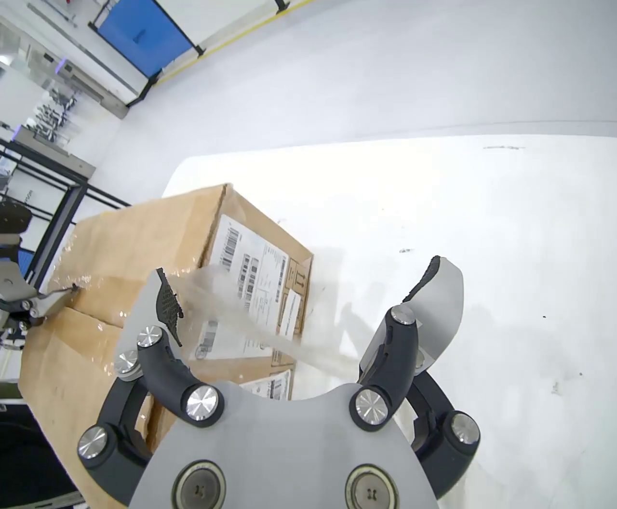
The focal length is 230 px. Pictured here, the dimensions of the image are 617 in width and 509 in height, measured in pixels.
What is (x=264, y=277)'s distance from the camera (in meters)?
0.210

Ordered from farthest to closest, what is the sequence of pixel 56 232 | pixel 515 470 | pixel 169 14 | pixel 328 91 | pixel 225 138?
1. pixel 169 14
2. pixel 225 138
3. pixel 328 91
4. pixel 56 232
5. pixel 515 470

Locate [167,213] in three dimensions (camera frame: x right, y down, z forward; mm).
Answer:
(-110, -30, 197)

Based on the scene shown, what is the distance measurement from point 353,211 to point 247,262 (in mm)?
162

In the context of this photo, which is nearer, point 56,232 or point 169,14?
point 56,232

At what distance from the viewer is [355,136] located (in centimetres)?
119.4

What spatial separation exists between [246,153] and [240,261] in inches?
13.15

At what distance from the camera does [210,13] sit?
2.436m

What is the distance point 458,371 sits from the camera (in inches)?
7.44

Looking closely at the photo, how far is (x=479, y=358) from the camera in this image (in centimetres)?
18.5

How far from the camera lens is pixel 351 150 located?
0.327 metres

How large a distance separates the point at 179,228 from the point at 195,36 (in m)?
3.893

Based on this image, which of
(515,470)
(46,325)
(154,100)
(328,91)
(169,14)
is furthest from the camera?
(154,100)

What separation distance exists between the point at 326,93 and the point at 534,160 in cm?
150.0

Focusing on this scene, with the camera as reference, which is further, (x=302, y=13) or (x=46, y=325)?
(x=302, y=13)

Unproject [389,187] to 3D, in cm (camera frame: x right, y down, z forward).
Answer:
(11.5, -7.5, 27.9)

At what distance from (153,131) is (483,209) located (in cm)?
352.1

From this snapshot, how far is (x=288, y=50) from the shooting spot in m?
1.836

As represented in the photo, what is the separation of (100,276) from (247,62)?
8.666 feet

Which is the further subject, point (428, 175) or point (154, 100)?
point (154, 100)

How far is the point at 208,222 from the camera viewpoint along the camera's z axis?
16.4cm

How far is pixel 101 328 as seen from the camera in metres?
0.190

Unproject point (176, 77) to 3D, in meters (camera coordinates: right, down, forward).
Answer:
(-1.676, -2.425, 3.144)
